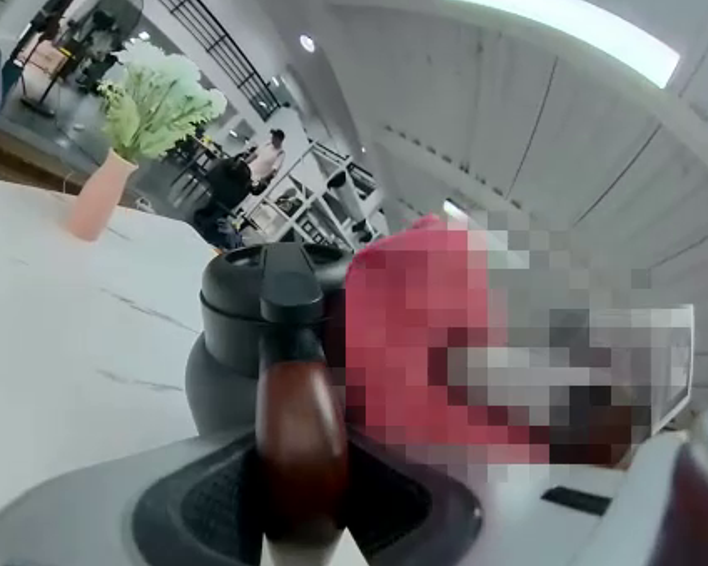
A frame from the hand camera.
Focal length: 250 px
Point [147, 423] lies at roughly 153mm from the camera.
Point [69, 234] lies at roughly 204mm from the camera.
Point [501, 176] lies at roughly 2522mm from the camera.
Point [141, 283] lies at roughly 285mm from the camera.
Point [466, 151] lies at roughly 2629mm from the camera.
